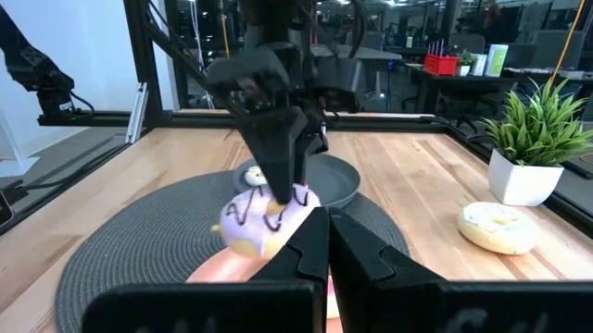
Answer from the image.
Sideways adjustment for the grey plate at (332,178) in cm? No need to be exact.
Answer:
right 4
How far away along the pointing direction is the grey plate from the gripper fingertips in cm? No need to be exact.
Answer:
36
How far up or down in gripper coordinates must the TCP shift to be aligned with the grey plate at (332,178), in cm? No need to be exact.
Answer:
down 14
